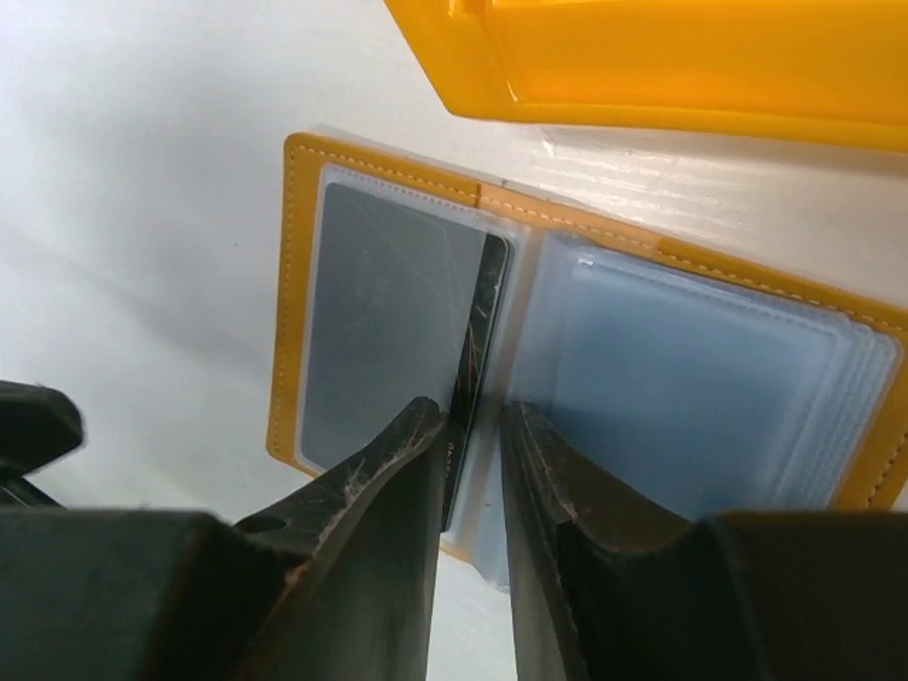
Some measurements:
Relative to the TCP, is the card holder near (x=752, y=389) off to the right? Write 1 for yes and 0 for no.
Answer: 1
